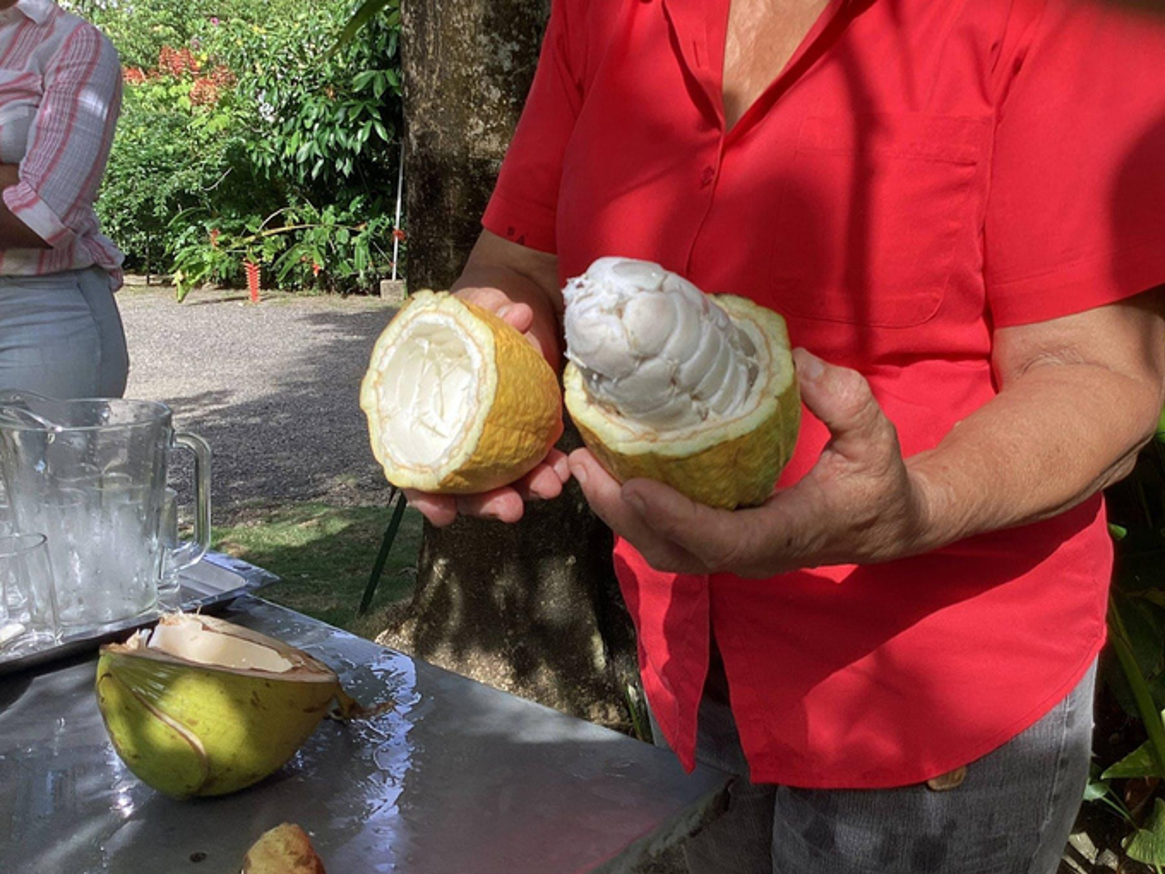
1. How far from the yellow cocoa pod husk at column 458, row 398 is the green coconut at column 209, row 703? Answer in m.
0.236 m or so.
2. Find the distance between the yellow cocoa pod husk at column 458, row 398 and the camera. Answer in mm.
Somewhere near 1176 mm.
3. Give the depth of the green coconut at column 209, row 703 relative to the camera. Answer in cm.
112.2 cm, roughly.
